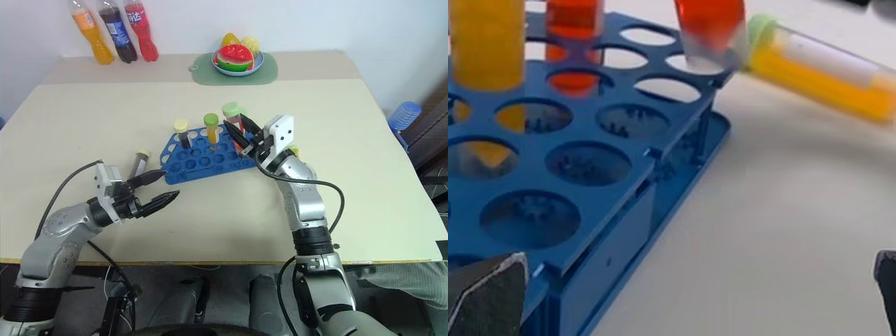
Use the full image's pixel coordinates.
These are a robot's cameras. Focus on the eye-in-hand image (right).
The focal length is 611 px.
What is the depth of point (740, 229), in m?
0.255
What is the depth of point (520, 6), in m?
0.224
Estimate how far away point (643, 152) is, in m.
0.208
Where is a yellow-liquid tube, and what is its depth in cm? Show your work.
Pixel: (841, 76)
Endpoints: (818, 101), (841, 49)
Apparent span = sqrt((841 - 818)^2 + (101 - 49)^2) = 57 px
Real span ≈ 3.3 cm
Depth = focal length * real span / apparent span = 611 * 3.3 / 57 = 35.4 cm
